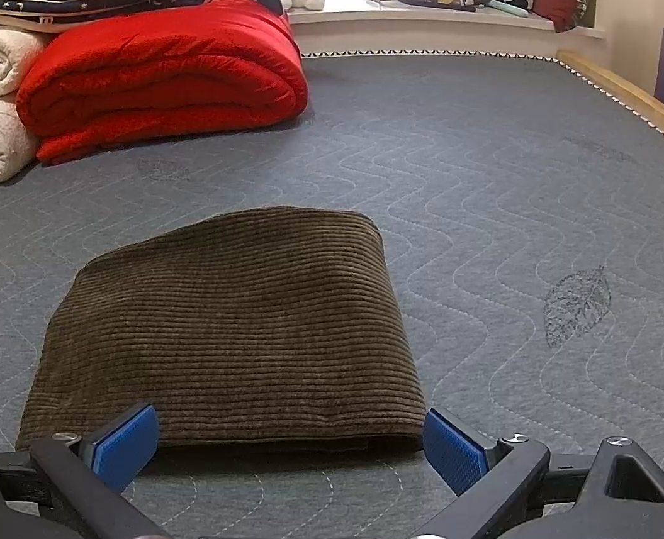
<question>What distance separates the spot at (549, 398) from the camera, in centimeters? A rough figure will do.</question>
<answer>40 centimeters</answer>
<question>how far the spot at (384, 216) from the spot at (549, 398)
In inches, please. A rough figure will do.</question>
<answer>13 inches</answer>
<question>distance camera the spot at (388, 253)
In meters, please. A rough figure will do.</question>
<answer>0.58 meters</answer>
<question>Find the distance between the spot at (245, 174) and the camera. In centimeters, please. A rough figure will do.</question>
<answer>77 centimeters</answer>
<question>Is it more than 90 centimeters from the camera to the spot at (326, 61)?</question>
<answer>Yes</answer>
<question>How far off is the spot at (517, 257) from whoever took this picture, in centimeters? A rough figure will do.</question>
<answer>56 centimeters</answer>
